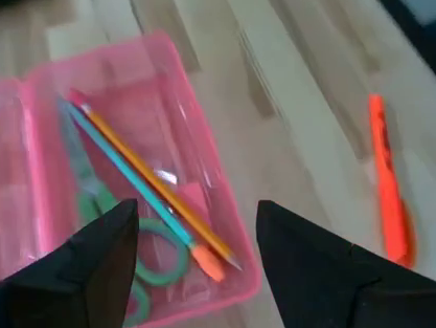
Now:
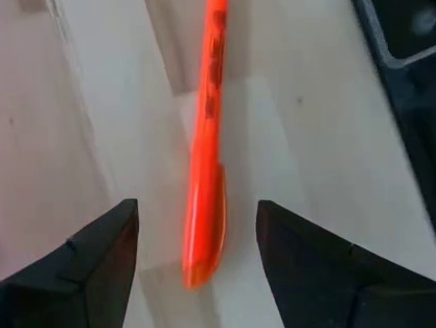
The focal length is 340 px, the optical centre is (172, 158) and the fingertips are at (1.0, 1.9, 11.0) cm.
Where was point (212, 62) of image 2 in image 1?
[382, 139]
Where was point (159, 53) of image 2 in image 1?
[344, 136]
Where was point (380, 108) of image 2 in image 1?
out of view
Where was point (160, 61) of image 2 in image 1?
[346, 140]
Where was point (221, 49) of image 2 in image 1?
[386, 133]
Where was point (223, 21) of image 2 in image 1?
[383, 118]
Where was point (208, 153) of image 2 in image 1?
[393, 191]
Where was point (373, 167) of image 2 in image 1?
out of view
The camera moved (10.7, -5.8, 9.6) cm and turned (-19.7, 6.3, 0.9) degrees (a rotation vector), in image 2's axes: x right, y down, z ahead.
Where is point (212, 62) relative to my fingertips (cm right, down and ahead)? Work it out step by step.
Match in image 1: (382, 139)
Lens distortion: small
Without the rotation = (382, 139) rotated by (19.7, -6.3, -0.9) degrees = (347, 16)
Shift in x = 347 - 212 = 135 px
Pixels from centre = 347 - 172 = 175 px
Depth = (focal length * move right - pixels from centre * move ahead) / shift = (340 * 10.7 - 175 * 9.6) / 135 = (3638 - 1680) / 135 = 1958 / 135 = 14.5 cm
Right of the camera = (x - centre x) * depth / focal length = (212 - 172) * 14.5 / 340 = 1.7 cm
Down from the camera = (y - centre y) * depth / focal length = (62 - 158) * 14.5 / 340 = -4.1 cm
From the fingertips = (right, down, depth) - fingertips = (1.7, -4.1, 14.5) - (1.0, 1.9, 11.0) = (0.7, -6.0, 3.5) cm
If I closed now, would that point be between the fingertips? no
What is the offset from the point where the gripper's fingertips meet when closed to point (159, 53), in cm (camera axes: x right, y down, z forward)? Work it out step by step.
Match in image 1: (344, 136)
Lens distortion: small
Without the rotation = (344, 136) rotated by (19.7, -6.3, -0.9) degrees = (310, 13)
Shift in x = 310 - 159 = 151 px
Pixels from centre = 310 - 172 = 138 px
Depth = (focal length * move right - pixels from centre * move ahead) / shift = (340 * 10.7 - 138 * 9.6) / 151 = (3638 - 1324.8) / 151 = 2313.2 / 151 = 15.3 cm
Right of the camera = (x - centre x) * depth / focal length = (159 - 172) * 15.3 / 340 = -0.6 cm
Down from the camera = (y - centre y) * depth / focal length = (53 - 158) * 15.3 / 340 = -4.7 cm
From the fingertips = (right, down, depth) - fingertips = (-0.6, -4.7, 15.3) - (1.0, 1.9, 11.0) = (-1.6, -6.6, 4.3) cm
If I closed now, would that point be between the fingertips? no
